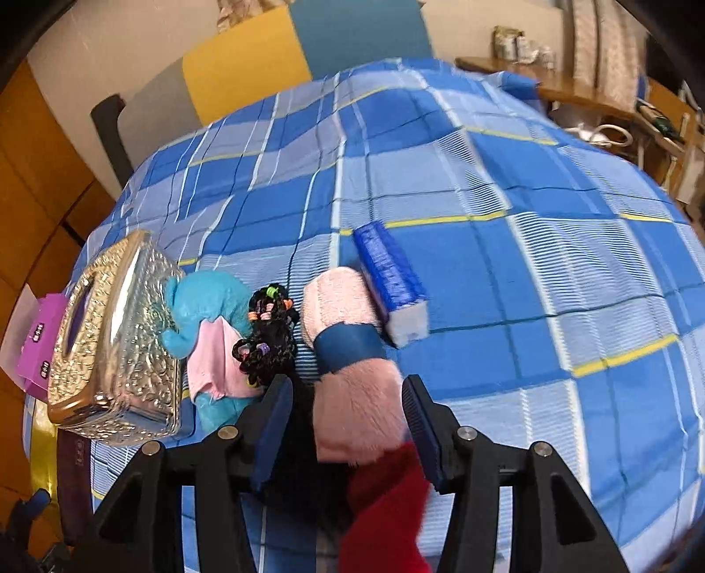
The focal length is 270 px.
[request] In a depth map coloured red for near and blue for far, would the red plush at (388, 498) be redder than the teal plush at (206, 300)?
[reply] Yes.
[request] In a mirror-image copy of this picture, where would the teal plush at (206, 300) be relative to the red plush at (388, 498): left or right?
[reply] Right.
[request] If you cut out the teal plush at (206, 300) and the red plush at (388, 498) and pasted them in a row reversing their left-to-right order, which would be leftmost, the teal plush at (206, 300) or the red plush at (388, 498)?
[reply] The red plush.
